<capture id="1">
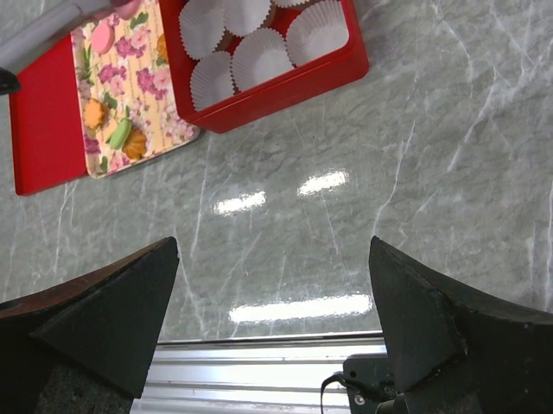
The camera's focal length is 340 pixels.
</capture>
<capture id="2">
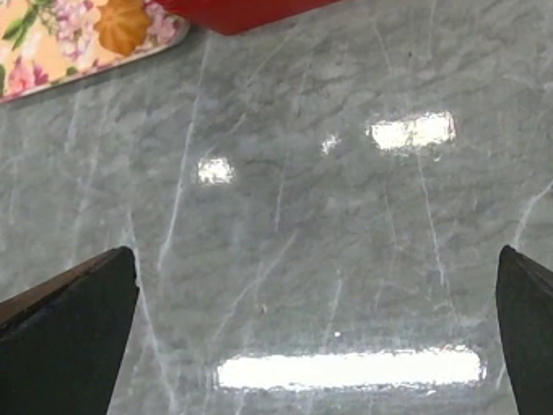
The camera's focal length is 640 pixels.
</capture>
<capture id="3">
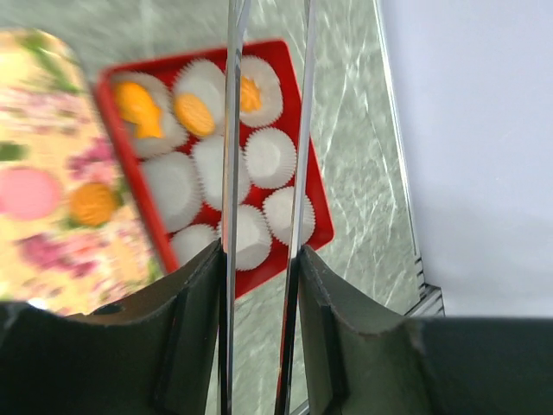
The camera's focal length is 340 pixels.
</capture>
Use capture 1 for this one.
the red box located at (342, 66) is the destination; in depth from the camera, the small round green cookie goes closer
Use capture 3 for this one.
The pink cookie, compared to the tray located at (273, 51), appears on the left side in the image.
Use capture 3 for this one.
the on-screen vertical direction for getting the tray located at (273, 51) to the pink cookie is down
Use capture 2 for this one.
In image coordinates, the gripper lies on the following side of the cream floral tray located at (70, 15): right.
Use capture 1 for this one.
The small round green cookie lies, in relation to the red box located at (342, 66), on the left side of it in the image.
